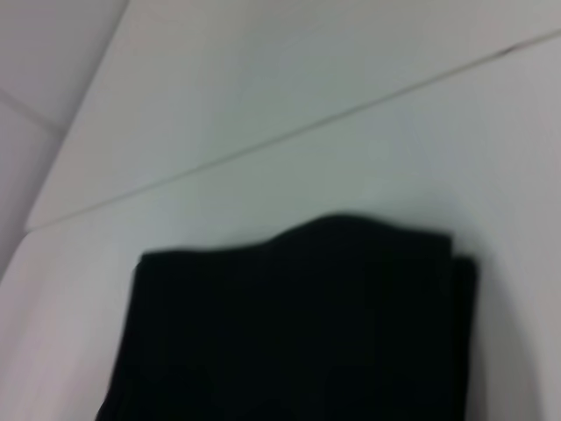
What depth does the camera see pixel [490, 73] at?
about 0.323 metres

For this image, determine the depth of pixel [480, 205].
about 0.282 metres

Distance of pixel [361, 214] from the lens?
about 0.337 metres

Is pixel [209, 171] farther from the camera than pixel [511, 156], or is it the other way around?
pixel [209, 171]

